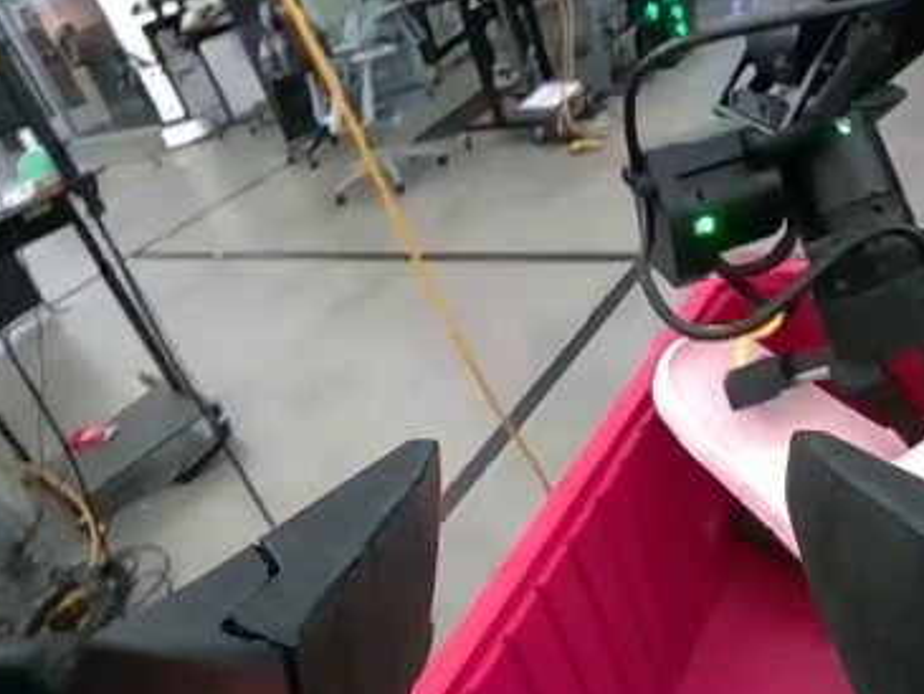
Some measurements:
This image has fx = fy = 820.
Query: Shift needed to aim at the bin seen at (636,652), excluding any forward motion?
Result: Aiming the tool tip at the bin seen at (636,652) without moving forward requires 5.3 centimetres right and 31.1 centimetres down.
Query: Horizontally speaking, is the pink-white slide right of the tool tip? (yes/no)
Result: yes
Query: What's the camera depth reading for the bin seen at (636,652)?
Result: The distance between the camera and the bin seen at (636,652) comes out to 50.5 centimetres.
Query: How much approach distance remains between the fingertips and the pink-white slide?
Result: The axial distance from the jaws to the pink-white slide is 29.9 centimetres.
